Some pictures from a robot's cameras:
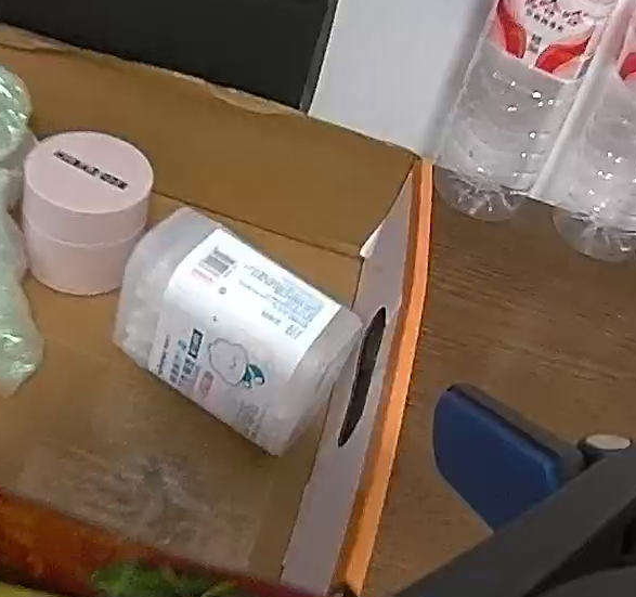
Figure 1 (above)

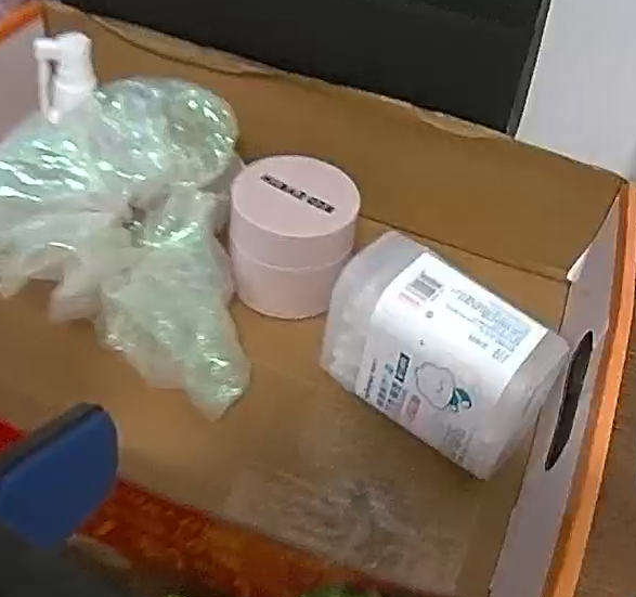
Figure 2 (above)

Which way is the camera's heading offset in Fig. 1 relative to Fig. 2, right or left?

right

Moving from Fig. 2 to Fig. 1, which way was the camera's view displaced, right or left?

right

